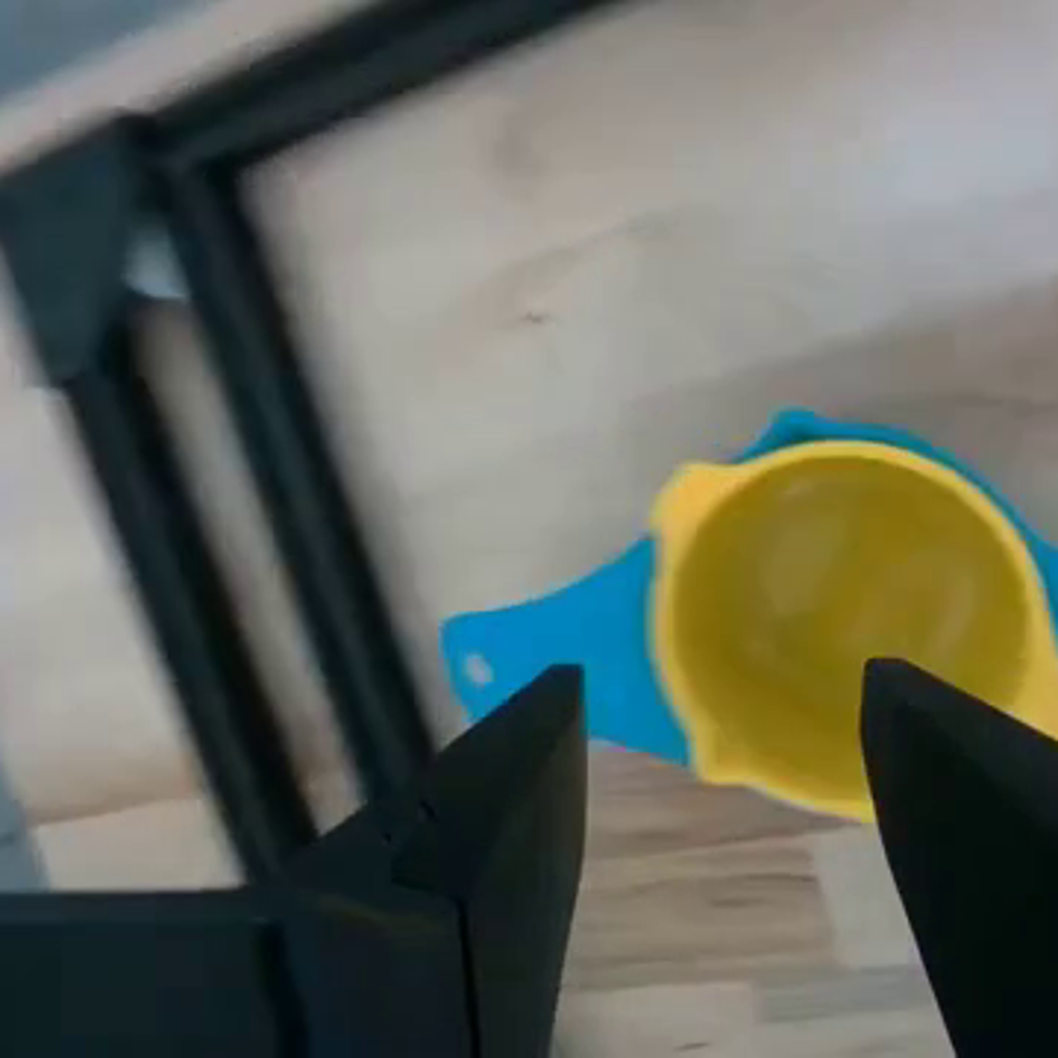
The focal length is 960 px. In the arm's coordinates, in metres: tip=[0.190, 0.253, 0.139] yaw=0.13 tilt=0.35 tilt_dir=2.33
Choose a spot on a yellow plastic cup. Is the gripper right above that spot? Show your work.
Yellow plastic cup: pixel (844, 559)
Going straight down, the gripper lands at: (789, 583)
Gap right in the image ≈ 0.014 m
Gap up in the image ≈ 0.005 m
Image right, in the arm's axes = (cos(yaw), sin(yaw)) = (cos(0.13), sin(0.13)) = (0.992, 0.130)
Image up, in the arm's axes = (-sin(yaw), cos(yaw)) = (-0.130, 0.992)
Move = gap right * image right + gap up * image up = 0.014 * (0.992, 0.130) + 0.005 * (-0.130, 0.992) = (0.013, 0.007) m
Target = tip + move = (0.190, 0.253) + (0.013, 0.007) = (0.203, 0.260) m
Length of the move = sqrt(0.013^2 + 0.007^2) = 0.015 m
Lined up (within 0.02 m)? 0.015 < 0.02, so yes
